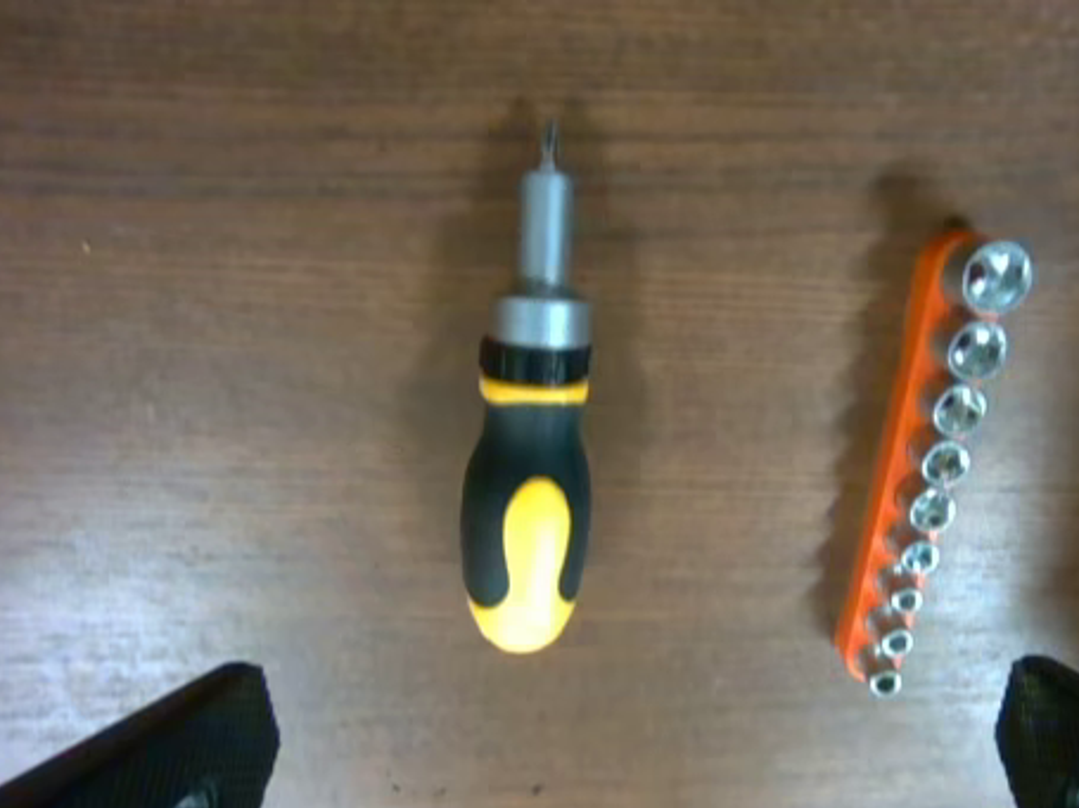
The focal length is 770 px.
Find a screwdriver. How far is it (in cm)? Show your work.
Location: (527, 470)
Endpoints: (525, 176), (525, 652)
Span in pixels = 652 − 176 = 476 px
True span ≈ 10.7 cm
Distance = focal length × true span / span in pixels = 770 × 10.7 / 476 = 17.3 cm
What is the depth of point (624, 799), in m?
0.234
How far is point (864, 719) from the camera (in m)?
0.230
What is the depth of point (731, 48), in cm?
16.9
